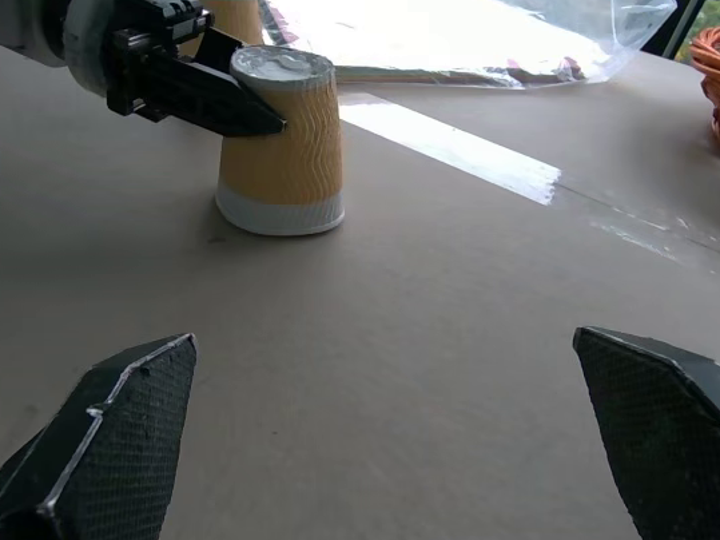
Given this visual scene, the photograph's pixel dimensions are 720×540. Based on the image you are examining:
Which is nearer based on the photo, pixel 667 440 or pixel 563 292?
pixel 667 440

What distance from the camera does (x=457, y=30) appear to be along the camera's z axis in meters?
0.599

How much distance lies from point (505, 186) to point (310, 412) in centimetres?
23.8

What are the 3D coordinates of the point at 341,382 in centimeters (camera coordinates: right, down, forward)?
(-0.8, 4.9, 22.7)

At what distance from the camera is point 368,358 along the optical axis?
0.239 meters

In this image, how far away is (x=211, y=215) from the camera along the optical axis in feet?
0.997

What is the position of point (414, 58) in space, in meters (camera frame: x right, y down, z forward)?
(0.052, -0.203, 0.514)

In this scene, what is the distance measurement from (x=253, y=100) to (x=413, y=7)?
45.9 cm

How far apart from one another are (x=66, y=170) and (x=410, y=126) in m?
0.255

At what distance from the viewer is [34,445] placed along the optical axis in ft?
0.201

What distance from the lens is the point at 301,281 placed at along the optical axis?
10.71 inches

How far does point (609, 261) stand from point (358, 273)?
0.161m

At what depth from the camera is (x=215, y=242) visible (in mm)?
286

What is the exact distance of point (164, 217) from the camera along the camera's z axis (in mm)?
297

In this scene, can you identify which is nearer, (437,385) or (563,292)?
(437,385)

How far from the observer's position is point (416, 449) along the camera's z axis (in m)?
0.208

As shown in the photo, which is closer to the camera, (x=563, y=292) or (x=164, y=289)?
(x=164, y=289)

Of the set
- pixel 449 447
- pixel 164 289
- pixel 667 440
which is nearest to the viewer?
pixel 667 440

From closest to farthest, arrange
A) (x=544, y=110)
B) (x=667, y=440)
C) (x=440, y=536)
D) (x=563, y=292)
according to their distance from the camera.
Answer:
1. (x=667, y=440)
2. (x=440, y=536)
3. (x=563, y=292)
4. (x=544, y=110)

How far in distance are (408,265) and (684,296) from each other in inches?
6.51

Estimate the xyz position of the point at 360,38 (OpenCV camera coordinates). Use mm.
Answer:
(0, -231, 533)

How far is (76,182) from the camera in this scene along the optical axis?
311 millimetres

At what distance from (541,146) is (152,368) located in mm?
418
